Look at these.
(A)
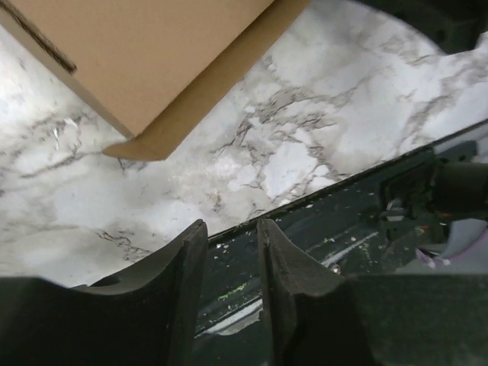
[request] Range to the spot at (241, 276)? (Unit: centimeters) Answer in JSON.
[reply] {"value_cm": 24.5}
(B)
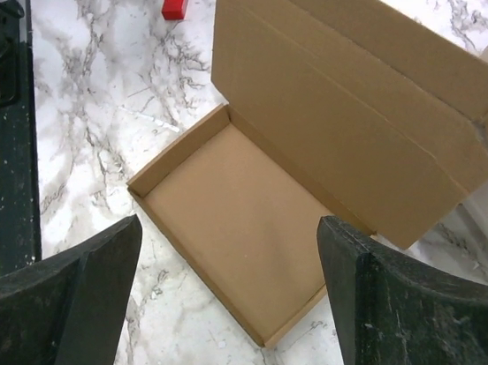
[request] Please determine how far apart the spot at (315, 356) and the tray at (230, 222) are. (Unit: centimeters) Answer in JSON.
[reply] {"value_cm": 14.1}
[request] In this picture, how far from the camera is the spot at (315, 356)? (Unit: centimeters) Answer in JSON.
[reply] {"value_cm": 29.3}
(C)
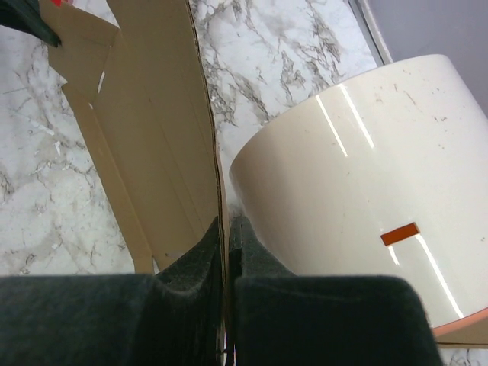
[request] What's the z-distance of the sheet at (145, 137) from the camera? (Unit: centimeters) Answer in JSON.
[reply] {"value_cm": 27.0}
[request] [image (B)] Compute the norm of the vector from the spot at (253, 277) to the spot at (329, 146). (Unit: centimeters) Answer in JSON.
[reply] {"value_cm": 13.9}
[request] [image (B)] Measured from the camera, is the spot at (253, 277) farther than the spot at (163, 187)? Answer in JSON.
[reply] {"value": false}
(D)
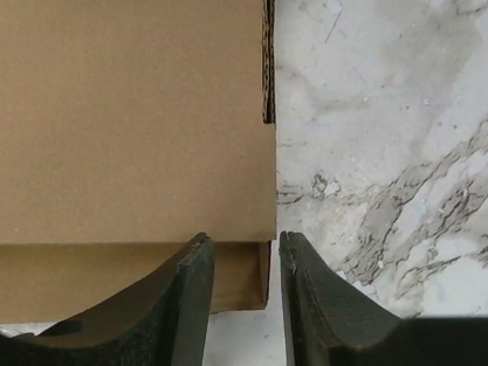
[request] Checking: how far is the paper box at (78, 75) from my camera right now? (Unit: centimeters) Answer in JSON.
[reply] {"value_cm": 15.2}
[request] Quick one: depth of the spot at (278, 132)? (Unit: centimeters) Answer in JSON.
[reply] {"value_cm": 19.2}
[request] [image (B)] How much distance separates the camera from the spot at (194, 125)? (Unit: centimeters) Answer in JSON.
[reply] {"value_cm": 35.9}
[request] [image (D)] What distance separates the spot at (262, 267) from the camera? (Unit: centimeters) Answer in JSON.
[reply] {"value_cm": 17.7}
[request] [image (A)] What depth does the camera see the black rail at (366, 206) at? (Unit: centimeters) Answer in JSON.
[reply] {"value_cm": 31.1}
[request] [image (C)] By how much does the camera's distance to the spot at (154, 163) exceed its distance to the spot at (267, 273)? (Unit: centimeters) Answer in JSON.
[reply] {"value_cm": 19.7}
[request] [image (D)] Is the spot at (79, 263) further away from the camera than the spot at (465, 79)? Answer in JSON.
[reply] {"value": false}
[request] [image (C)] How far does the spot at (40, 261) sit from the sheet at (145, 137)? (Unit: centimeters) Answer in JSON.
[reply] {"value_cm": 22.4}
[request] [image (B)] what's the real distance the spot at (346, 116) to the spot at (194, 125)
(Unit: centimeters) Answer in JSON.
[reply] {"value_cm": 16.5}
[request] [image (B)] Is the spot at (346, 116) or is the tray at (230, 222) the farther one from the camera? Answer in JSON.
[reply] {"value": "tray at (230, 222)"}
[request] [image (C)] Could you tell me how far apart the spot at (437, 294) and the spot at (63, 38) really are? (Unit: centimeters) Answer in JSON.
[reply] {"value_cm": 35.9}
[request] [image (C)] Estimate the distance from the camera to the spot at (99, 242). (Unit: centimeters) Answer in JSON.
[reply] {"value_cm": 37.4}
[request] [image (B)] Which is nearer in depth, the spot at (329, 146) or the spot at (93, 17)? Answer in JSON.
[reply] {"value": "spot at (329, 146)"}
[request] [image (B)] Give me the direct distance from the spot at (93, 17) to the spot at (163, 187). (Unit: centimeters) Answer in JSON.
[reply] {"value_cm": 30.2}
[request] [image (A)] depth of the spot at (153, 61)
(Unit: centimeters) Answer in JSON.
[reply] {"value_cm": 15.7}
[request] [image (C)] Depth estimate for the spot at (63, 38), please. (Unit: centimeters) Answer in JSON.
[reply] {"value_cm": 27.4}
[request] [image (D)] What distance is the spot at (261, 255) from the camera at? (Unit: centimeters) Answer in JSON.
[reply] {"value_cm": 17.7}
